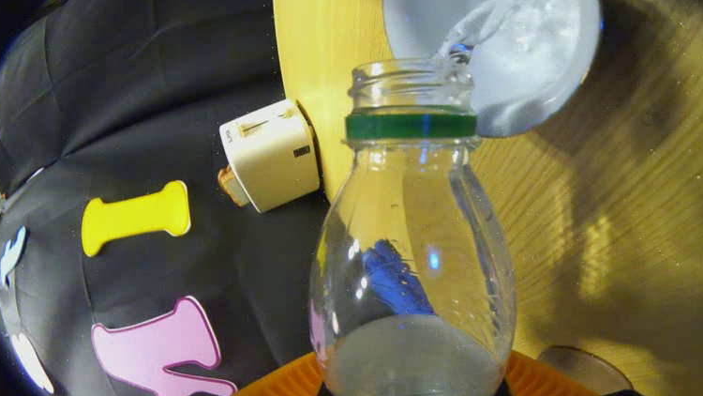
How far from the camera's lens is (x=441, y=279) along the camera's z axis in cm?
6.7

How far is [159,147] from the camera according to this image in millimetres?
541

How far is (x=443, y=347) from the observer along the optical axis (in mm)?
67

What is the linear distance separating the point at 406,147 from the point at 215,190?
55.8cm

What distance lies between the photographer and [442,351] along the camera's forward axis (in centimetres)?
6.7

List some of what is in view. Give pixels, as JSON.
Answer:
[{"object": "white teacup", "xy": [496, 15]}, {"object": "round grey disc", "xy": [584, 366]}, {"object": "clear water bottle", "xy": [413, 258]}]

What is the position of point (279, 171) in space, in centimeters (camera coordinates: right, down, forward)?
(-12.6, -5.2, 51.0)

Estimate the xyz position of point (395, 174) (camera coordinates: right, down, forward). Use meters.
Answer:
(0.010, -0.007, 0.072)

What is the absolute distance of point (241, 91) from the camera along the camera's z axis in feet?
2.106

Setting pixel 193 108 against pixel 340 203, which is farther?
pixel 193 108

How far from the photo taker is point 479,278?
6.8cm

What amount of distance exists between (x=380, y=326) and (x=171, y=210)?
0.568 metres

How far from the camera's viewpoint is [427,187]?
7.0 cm

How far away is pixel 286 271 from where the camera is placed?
0.526 m

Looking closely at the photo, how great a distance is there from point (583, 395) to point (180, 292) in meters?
0.568

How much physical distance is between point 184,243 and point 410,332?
0.546 metres

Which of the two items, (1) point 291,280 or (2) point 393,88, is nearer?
(2) point 393,88
